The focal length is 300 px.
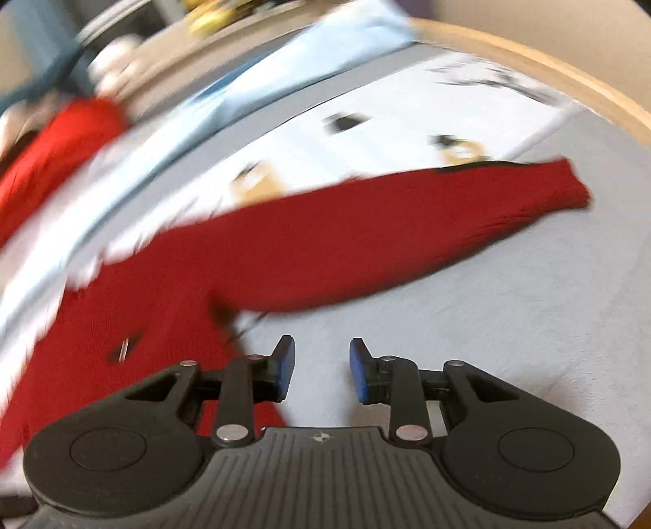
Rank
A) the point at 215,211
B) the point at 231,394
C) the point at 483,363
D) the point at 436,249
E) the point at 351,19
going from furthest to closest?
the point at 351,19 > the point at 215,211 > the point at 436,249 > the point at 483,363 > the point at 231,394

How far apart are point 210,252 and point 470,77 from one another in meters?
0.535

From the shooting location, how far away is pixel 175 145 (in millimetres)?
535

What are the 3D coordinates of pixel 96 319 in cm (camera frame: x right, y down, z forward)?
(-32.5, 6.7, 34.7)

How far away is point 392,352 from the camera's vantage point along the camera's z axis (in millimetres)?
237

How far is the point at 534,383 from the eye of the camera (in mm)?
184

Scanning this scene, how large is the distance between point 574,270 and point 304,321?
267 mm

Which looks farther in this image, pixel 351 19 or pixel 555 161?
pixel 351 19

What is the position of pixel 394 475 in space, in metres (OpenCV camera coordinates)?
(0.013, 0.037, 0.045)

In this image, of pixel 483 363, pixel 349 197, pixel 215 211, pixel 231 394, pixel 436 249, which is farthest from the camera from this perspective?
pixel 215 211

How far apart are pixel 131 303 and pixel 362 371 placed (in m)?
0.355

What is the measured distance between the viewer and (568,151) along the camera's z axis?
0.291 metres

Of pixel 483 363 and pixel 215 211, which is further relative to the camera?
pixel 215 211

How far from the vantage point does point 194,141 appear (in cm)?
53.0

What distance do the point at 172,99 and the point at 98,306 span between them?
2.817 feet

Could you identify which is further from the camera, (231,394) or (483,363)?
(483,363)

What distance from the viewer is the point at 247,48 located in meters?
0.913

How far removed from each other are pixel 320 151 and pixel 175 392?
1.306 feet

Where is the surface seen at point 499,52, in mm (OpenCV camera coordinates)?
(362, -451, 420)

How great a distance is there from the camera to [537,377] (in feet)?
0.609

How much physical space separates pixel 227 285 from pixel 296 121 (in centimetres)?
32.6

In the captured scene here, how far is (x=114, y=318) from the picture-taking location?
335mm

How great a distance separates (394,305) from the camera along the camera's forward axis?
258 mm
